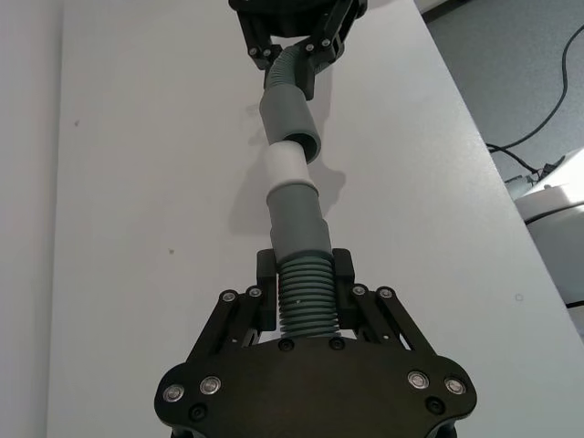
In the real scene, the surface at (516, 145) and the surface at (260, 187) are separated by 103 cm, point to point.
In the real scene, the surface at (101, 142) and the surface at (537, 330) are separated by 51 cm, point to point.
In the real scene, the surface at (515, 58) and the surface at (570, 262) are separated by 85 cm, point to point.
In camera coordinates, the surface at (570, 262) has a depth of 65 cm.
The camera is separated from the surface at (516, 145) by 108 cm.
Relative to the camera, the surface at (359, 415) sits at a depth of 9 cm.
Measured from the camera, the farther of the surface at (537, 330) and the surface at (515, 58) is the surface at (515, 58).
